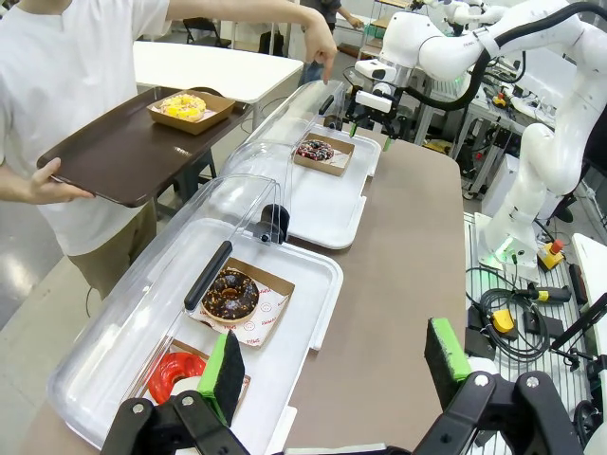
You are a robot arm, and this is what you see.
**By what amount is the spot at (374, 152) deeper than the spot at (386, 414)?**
0.438 meters

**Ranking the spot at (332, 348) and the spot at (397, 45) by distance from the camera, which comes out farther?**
the spot at (397, 45)

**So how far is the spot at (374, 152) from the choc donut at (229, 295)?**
0.565 meters

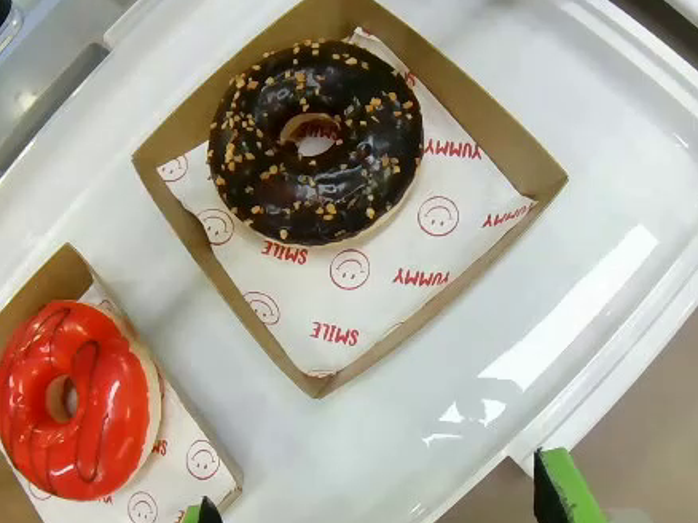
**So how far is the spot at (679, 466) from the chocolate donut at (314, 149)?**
0.189 meters

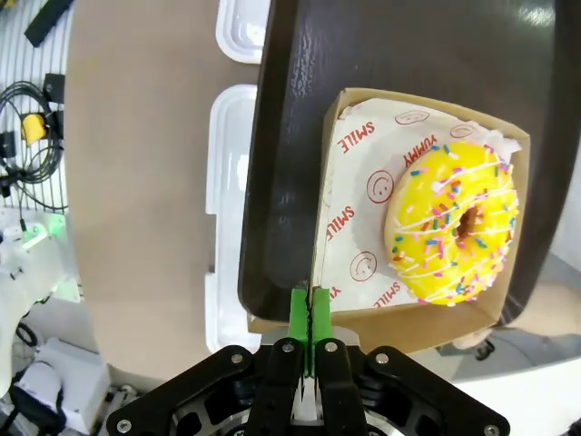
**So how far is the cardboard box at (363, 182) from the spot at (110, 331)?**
0.565 meters

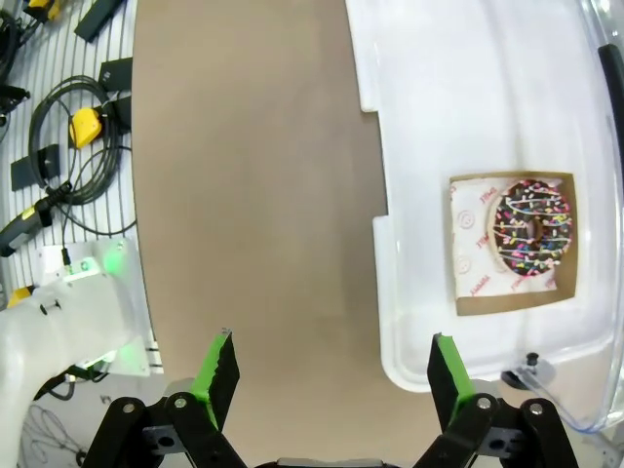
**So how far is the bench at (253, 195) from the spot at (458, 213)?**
0.185 meters

